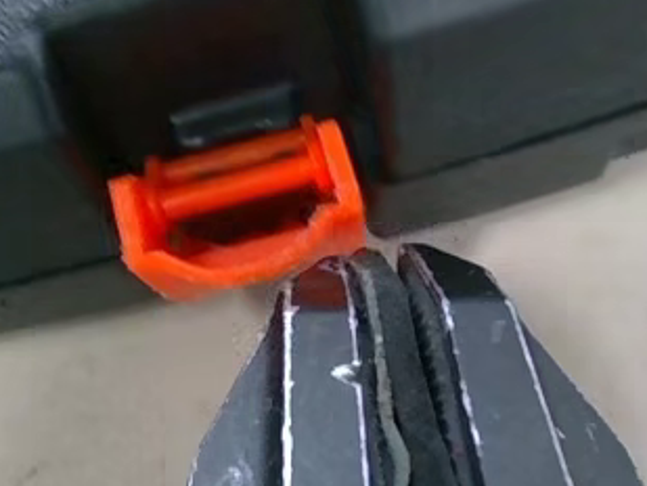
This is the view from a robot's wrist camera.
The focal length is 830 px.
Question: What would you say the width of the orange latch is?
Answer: Around 14 mm across.

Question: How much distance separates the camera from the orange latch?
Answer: Roughly 84 mm from the viewpoint.

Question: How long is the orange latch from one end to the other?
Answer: It comes to about 24 mm.

